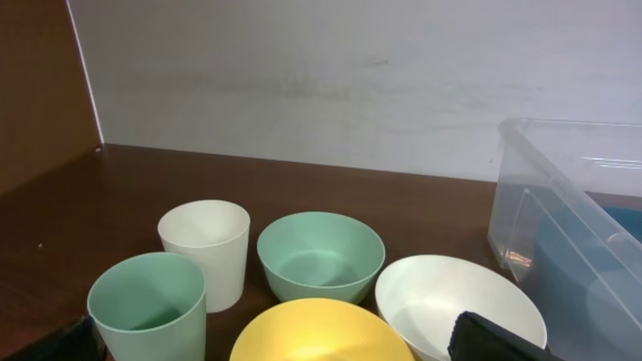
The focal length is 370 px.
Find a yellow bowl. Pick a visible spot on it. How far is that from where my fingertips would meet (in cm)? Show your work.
Where the fingertips would meet: pixel (277, 335), depth ~ 9.5 cm
Yellow bowl: pixel (318, 357), depth ~ 28.7 cm
Ahead = object depth - fingertip depth = 28.7 - 9.5 = 19.2 cm
Right of the fingertips ~ 3.0 cm
Down from the fingertips ~ 8.5 cm
Total distance = sqrt(ahead**2 + right**2 + down**2) = sqrt(19.2**2 + 3.0**2 + 8.5**2) = 21.2 cm
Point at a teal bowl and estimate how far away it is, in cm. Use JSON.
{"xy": [321, 249], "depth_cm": 40.9}
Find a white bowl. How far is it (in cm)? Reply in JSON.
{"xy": [431, 286], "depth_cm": 34.1}
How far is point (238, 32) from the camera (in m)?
0.575
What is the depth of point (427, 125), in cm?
56.3
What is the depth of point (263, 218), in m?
0.482
